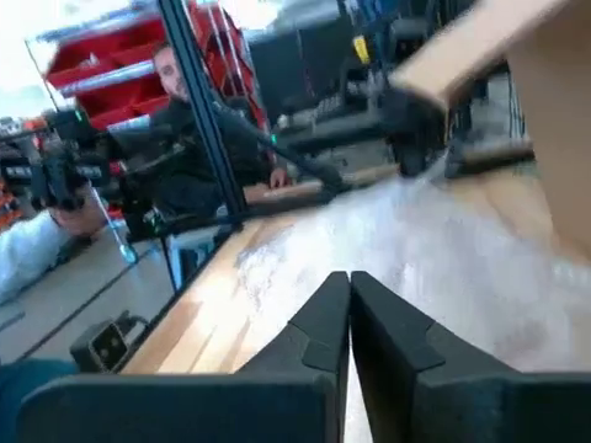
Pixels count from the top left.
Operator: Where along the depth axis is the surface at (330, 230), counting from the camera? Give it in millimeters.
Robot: 619 millimeters
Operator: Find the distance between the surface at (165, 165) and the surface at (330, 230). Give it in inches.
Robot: 18.3 inches
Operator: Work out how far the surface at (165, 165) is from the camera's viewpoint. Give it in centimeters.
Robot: 90.2 centimeters
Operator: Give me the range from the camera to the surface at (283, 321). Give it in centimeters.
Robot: 42.7 centimeters
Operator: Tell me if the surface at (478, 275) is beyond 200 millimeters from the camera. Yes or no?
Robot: yes
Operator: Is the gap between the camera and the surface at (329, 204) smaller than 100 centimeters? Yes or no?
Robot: yes
